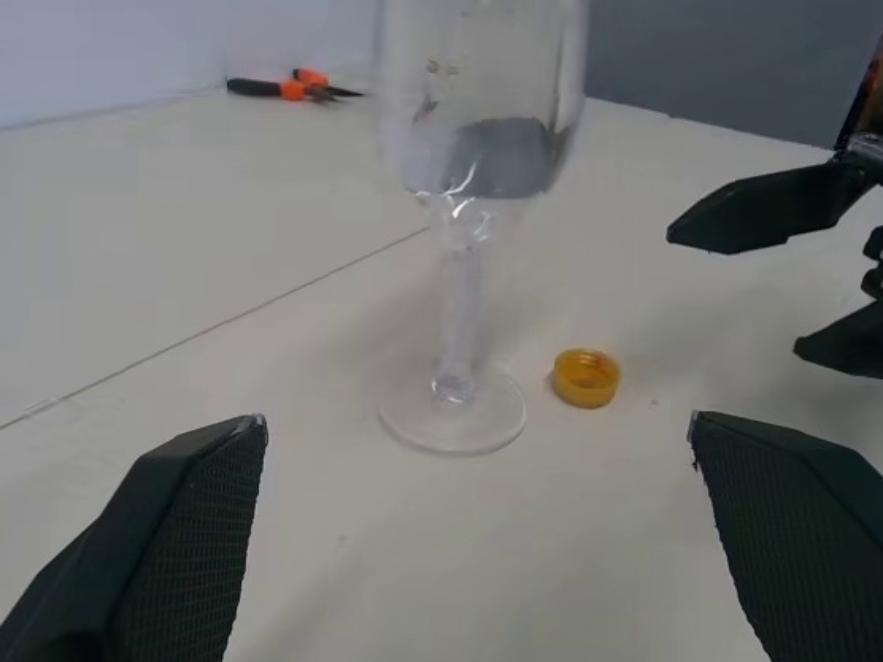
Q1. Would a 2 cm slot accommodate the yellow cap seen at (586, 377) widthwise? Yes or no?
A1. no

